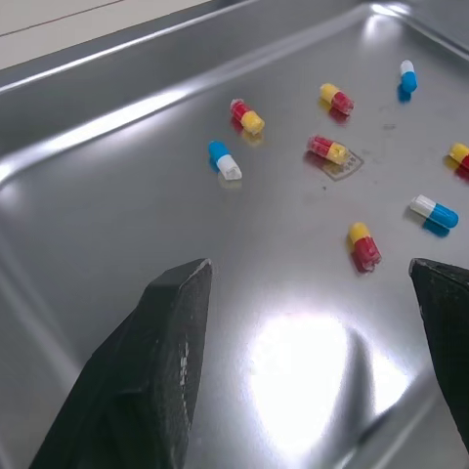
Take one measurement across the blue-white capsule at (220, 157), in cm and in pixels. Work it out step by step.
Real span ≈ 1.9 cm
Edges: (211, 141), (234, 179)
Span in pixels = √((234 - 211)² + (179 - 141)²) = 44 px
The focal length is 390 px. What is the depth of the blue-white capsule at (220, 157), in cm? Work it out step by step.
Depth = focal length · real span / span in pixels = 390 · 1.9 / 44 = 16.8 cm
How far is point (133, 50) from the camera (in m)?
0.17
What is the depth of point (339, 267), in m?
0.14
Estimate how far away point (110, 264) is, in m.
0.13
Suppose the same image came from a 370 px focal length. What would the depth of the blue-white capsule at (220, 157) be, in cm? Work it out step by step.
Depth = focal length · real span / span in pixels = 370 · 1.9 / 44 = 16.0 cm
